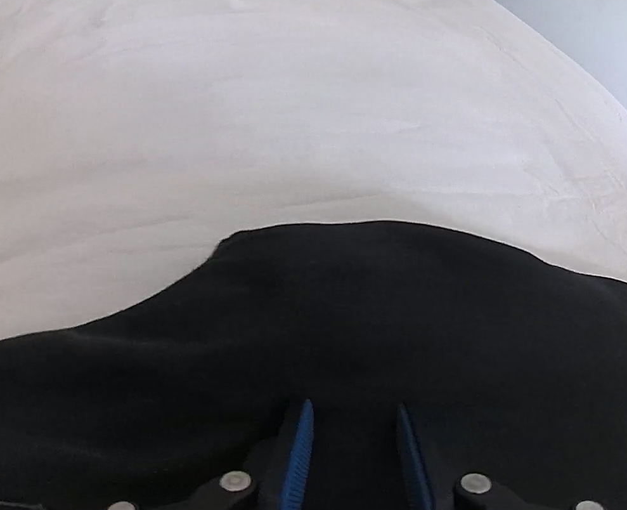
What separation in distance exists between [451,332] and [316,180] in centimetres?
8.4

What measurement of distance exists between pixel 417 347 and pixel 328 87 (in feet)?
0.520

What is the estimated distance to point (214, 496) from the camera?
0.213ft

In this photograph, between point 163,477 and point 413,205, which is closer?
point 163,477

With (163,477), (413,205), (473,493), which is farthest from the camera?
(413,205)

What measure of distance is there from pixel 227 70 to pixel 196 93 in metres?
0.031

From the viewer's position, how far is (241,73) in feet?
0.665

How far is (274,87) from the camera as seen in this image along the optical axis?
0.659 feet

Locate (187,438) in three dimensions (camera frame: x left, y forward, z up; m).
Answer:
(0.036, 0.095, -0.049)

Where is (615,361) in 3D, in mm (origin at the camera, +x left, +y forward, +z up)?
(-136, 132, -43)

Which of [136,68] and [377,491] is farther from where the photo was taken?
[136,68]

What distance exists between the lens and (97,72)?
186mm

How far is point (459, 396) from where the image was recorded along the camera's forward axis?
115 millimetres

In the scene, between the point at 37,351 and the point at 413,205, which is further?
the point at 413,205

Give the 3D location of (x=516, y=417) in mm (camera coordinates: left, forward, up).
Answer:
(-70, 113, -55)

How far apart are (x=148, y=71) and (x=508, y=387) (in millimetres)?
235

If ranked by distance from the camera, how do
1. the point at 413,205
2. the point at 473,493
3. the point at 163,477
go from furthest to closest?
1. the point at 413,205
2. the point at 163,477
3. the point at 473,493

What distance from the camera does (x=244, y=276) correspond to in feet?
0.414

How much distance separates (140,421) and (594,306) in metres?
0.189

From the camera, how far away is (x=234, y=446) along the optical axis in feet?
0.313

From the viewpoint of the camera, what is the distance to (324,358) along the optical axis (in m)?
0.115

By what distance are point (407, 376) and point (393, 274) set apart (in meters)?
0.037

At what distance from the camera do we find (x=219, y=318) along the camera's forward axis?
116 mm
